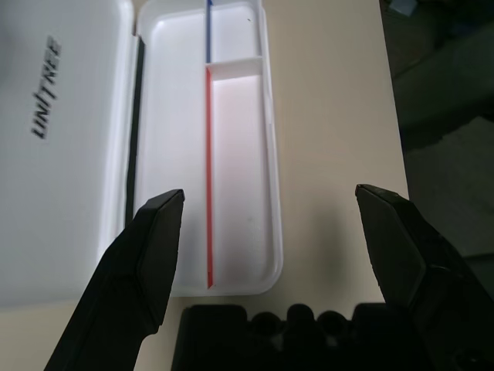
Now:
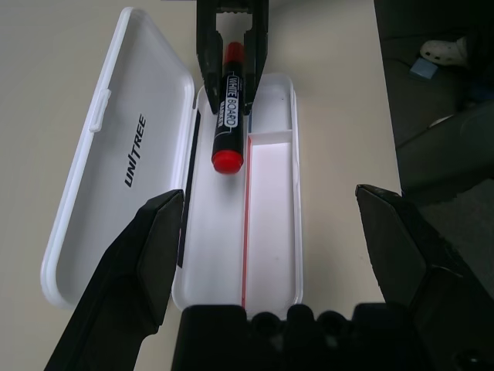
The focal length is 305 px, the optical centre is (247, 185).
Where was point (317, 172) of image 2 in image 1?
[295, 109]
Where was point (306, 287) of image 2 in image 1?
[287, 251]
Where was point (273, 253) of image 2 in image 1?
[245, 213]
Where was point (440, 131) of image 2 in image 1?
[429, 62]
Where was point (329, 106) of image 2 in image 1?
[307, 25]
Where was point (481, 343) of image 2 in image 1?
on the gripper
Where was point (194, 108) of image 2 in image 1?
[134, 35]
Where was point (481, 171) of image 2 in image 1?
[474, 105]
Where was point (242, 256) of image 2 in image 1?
[207, 219]
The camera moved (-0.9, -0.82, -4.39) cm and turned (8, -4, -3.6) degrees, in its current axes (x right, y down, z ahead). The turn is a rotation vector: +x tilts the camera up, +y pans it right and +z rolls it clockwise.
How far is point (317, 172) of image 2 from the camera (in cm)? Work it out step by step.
Match in image 1: (295, 109)
Lens distortion: small
Without the rotation = (295, 109) rotated by (-8, 4, 3.6) degrees = (319, 156)
Parallax in y = 156 − 172 = -16 px
Pixels from centre = 156 − 185 = -29 px
Depth = (focal length × move down − pixels from centre × move ahead) / parallax = (305 × (-0.82) − (-29) × (-4.39)) / (-16) = (-250.1 − 127.31) / (-16) = -377.41 / (-16) = 23.6 cm
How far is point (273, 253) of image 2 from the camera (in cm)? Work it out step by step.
Match in image 1: (245, 213)
Lens distortion: small
Without the rotation = (245, 213) rotated by (-8, 4, 3.6) degrees = (263, 257)
Parallax in x = 263 − 273 = -10 px
Pixels from centre = 263 − 247 = 16 px
Depth = (focal length × move right − pixels from centre × move ahead) / parallax = (305 × (-0.9) − 16 × (-4.39)) / (-10) = (-274.5 − (-70.24)) / (-10) = -204.26 / (-10) = 20.4 cm
